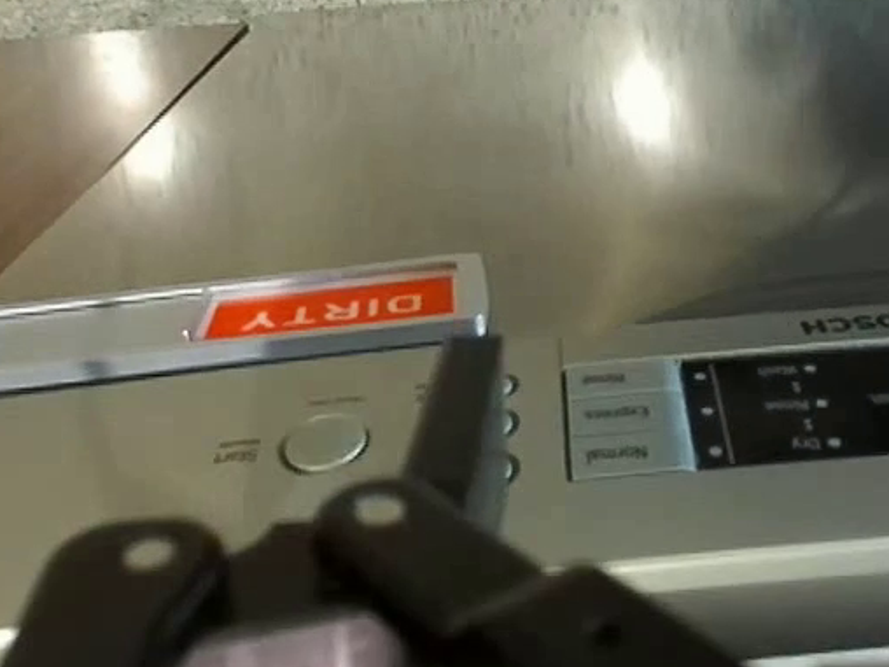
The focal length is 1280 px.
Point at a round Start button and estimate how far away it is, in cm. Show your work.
Location: (324, 445)
Edge pixels: (281, 459), (366, 427)
Size in the image = √((366 - 281)² + (459 - 427)²) = 91 px
True size ≈ 2.2 cm
Depth = focal length × true size / size in the image = 1280 × 2.2 / 91 = 30.9 cm
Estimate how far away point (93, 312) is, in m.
0.409
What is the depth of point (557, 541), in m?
0.281
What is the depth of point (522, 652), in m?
0.089
